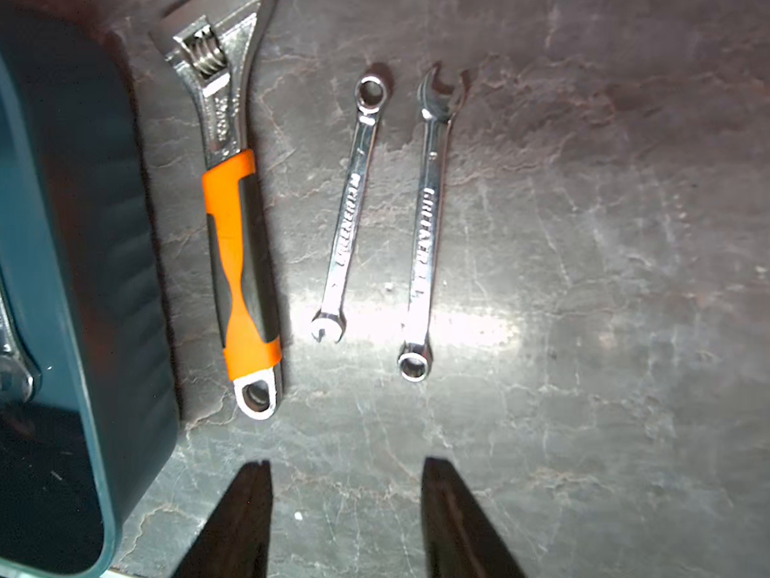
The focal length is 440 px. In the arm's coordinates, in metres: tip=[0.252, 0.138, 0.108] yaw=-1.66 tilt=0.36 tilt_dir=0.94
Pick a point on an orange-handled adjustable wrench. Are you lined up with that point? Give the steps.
Orange-handled adjustable wrench: at (236, 181)
Going straight down, the gripper lands at: (416, 302)
Gap right in the picture ≈ -0.073 m
Gap up in the picture ≈ 0.047 m
Picture right, in the arm's axes = (cos(yaw), sin(yaw)) = (cos(-1.66), sin(-1.66)) = (-0.089, -0.996)
Picture up, in the arm's axes = (-sin(yaw), cos(yaw)) = (0.996, -0.089)
Move = gap right × picture right + gap up × picture up = -0.073 × (-0.089, -0.996) + 0.047 × (0.996, -0.089) = (0.053, 0.069) m
Target = tip + move = (0.252, 0.138) + (0.053, 0.069) = (0.305, 0.207) m
Length of the move = √(0.053² + 0.069²) = 0.087 m
Lined up (within 0.02 m)? 0.087 ≥ 0.02, so no
